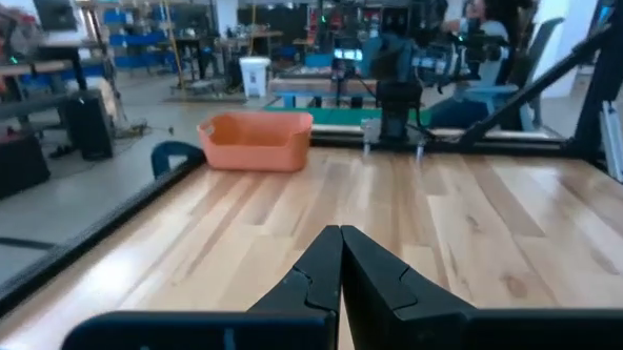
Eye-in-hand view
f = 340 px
### Estimate the camera's range to the point at 262,208.
A) 0.50 m
B) 0.24 m
C) 0.12 m
D) 0.06 m
A)

### The point at 177,40 — depth?
A) 5.26 m
B) 9.42 m
A)

### quick q: the point at 576,31 under 2.6 m from the cam?
A) Yes
B) No
B)

### What is the Euclidean distance between the point at 44,95 and the point at 406,233?
A) 1.86 m
B) 4.24 m
C) 2.81 m
D) 6.39 m
B)

### With the point at 406,233 as zero, what's the depth of the point at 294,151?
A) 0.26 m
B) 0.11 m
C) 0.39 m
D) 0.17 m
D)

